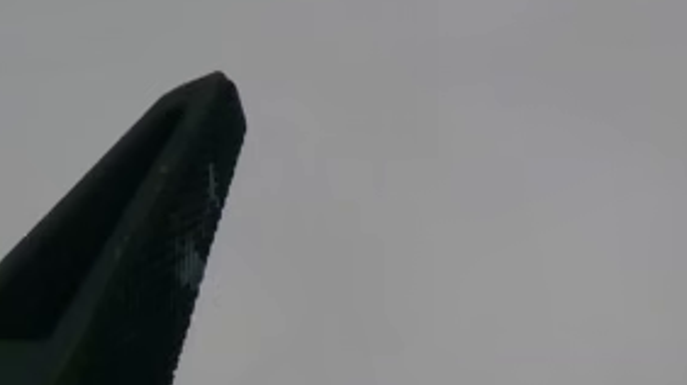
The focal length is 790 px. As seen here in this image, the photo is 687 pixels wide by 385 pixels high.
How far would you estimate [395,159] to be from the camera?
310mm

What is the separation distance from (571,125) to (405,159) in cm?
7.1

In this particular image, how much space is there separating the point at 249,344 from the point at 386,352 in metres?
0.042

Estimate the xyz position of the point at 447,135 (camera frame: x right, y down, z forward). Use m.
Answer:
(0.042, -0.023, 0.317)

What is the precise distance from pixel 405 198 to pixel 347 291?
4.6 centimetres

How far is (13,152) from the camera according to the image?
32.4 centimetres

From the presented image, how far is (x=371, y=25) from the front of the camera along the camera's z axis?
0.370 meters

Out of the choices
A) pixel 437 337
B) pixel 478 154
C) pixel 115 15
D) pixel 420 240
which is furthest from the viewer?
pixel 115 15

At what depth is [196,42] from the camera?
367mm

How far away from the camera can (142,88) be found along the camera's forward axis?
0.347 meters

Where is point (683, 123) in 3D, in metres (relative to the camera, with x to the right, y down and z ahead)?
(0.143, -0.029, 0.313)

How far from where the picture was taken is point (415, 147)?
313 millimetres

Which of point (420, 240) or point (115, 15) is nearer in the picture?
point (420, 240)

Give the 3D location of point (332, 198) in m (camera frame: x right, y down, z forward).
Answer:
(-0.003, 0.002, 0.298)

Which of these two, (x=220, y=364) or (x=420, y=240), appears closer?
(x=220, y=364)

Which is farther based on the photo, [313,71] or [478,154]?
[313,71]

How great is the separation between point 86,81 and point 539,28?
201 mm

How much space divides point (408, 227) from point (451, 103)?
0.232 ft

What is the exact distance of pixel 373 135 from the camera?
1.047 ft

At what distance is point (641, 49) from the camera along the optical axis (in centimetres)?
34.8

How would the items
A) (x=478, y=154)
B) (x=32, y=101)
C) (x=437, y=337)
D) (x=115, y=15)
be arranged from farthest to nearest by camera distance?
(x=115, y=15)
(x=32, y=101)
(x=478, y=154)
(x=437, y=337)

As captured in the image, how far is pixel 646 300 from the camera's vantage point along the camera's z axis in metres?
0.256
